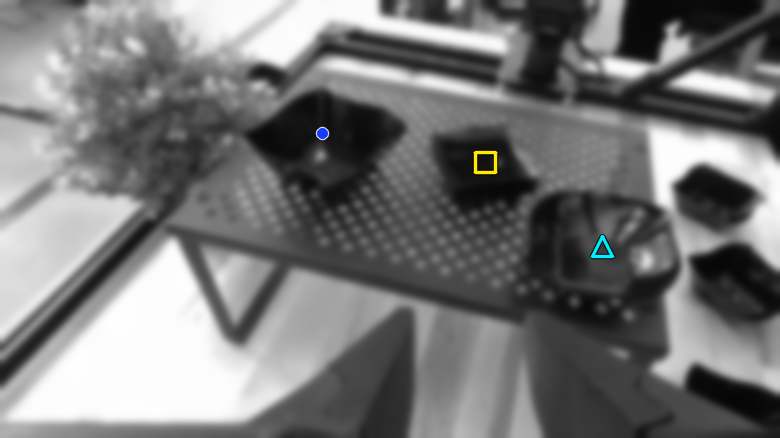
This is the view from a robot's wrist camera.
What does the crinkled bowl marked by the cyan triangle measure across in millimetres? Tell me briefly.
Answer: Probably around 86 mm.
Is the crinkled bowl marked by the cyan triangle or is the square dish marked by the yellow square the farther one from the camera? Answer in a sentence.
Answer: The more distant is the square dish.
